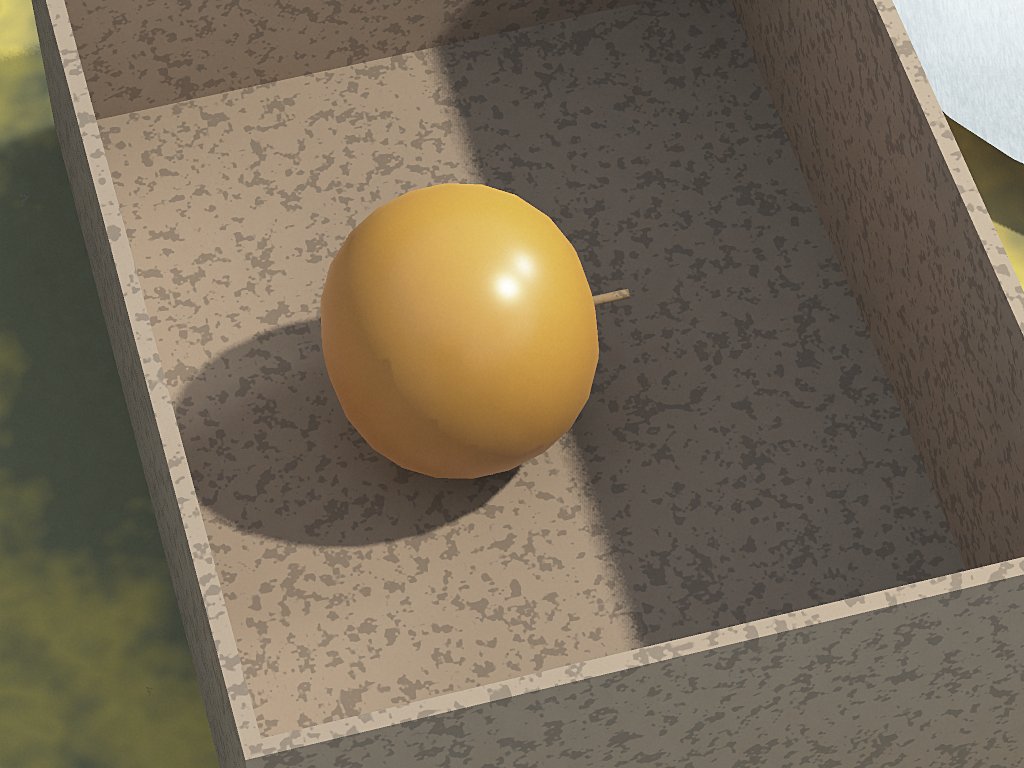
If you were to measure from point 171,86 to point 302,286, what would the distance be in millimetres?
78

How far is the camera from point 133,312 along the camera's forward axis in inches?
35.43

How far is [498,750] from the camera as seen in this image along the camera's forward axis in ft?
2.776

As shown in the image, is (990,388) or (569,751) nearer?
(569,751)

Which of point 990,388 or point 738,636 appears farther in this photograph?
point 990,388

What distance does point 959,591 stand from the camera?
2.773ft

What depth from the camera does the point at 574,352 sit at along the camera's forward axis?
97.3 cm

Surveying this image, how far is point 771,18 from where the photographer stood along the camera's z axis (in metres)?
1.069

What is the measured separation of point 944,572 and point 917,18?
0.597 ft

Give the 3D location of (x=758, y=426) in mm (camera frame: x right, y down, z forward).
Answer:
(65, 11, 1021)

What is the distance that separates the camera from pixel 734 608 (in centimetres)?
98.5

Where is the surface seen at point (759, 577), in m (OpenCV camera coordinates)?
(0.063, 0.049, 0.991)

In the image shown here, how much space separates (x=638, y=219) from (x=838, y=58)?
0.089 metres

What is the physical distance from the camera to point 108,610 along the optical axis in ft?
3.264

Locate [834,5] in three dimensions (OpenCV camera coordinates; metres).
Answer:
(0.082, -0.097, 0.994)

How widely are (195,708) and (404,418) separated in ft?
0.296

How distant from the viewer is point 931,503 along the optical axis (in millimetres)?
1004

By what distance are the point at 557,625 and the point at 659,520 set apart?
0.137ft

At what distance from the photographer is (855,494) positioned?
1.006 m

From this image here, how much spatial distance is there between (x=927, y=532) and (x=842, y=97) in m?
0.115

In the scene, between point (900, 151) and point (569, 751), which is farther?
point (900, 151)
